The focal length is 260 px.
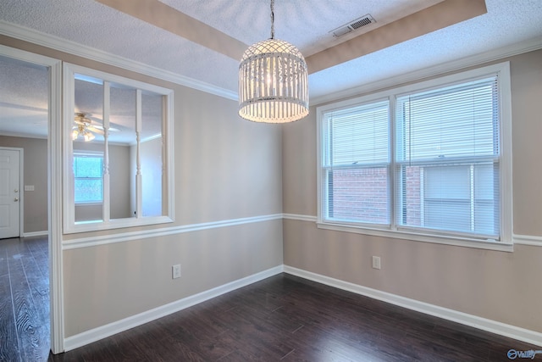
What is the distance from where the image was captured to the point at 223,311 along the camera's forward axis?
2.66m

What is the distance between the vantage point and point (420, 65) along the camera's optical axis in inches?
99.3

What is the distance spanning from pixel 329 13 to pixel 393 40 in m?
0.59

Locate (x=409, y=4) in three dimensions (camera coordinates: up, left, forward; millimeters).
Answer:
(1324, -1040, 1948)

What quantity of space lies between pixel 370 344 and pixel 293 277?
158 centimetres

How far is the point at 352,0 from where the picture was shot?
6.19ft

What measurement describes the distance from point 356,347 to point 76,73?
317cm

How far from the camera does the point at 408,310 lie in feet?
8.65

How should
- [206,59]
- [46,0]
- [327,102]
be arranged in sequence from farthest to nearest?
[327,102] → [206,59] → [46,0]

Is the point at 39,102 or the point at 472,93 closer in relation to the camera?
the point at 472,93

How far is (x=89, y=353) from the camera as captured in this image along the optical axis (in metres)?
2.00

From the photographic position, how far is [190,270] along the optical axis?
2826mm

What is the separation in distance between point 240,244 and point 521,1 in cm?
325

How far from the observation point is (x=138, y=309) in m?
2.42

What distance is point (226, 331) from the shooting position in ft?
7.53

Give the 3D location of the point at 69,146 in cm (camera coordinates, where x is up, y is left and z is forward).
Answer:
(28, 162, 208)

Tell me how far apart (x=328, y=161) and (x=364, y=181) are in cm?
55

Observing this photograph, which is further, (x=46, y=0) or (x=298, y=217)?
(x=298, y=217)

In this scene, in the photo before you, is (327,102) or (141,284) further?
(327,102)

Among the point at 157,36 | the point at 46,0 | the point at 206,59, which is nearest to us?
the point at 46,0

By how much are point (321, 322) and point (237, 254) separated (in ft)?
4.28

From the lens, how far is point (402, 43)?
7.02 ft

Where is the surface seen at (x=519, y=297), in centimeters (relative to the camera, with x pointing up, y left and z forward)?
(-96, -205, 214)
